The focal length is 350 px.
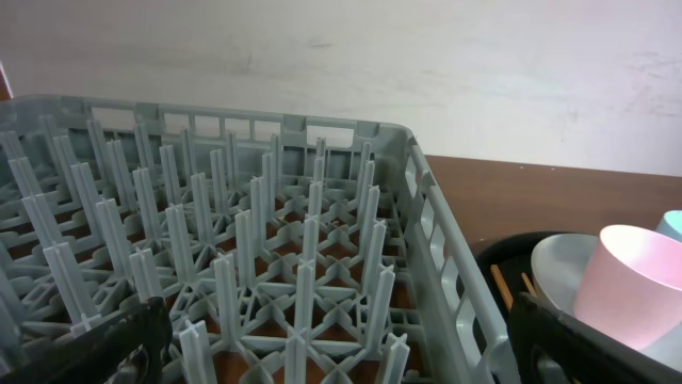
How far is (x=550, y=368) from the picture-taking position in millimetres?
82

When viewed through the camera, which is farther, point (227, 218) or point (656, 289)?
point (227, 218)

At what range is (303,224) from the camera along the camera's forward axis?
0.389 metres

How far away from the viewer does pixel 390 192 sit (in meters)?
0.471

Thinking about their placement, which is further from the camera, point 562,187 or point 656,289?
point 562,187

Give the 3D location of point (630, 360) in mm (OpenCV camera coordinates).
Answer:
(51, 29, 60)

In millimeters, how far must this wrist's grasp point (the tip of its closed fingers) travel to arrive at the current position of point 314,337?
194

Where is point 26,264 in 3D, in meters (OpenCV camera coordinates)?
(-0.281, 0.063, 0.304)

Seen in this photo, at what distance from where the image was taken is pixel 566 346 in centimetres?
7.2

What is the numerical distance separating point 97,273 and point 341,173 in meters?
0.303

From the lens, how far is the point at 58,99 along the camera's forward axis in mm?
441

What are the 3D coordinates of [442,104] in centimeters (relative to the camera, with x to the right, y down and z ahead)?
(17.3, -15.2, 59.2)

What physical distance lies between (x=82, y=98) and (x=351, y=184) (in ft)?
1.213

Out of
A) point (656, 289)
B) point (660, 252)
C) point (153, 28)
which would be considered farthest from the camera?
point (153, 28)

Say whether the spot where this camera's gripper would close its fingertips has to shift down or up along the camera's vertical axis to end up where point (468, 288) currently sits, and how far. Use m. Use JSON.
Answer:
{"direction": "down", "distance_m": 0.026}

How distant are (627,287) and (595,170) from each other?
48.6 cm

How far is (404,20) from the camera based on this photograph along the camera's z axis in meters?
0.528

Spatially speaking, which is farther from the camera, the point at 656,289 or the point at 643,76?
the point at 643,76

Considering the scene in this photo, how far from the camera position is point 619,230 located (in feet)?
0.957

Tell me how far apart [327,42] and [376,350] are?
45.8 cm

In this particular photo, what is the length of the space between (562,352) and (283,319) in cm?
23.1

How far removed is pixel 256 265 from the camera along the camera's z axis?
0.345 meters

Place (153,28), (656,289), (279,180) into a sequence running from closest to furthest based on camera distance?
1. (656,289)
2. (279,180)
3. (153,28)

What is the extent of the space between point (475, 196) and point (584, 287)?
0.750ft

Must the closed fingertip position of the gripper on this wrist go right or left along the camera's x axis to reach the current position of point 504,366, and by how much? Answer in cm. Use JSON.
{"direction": "right", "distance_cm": 8.4}

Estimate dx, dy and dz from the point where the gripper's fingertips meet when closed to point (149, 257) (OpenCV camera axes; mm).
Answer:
(-128, 10, 136)

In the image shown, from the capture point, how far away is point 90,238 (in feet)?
1.112
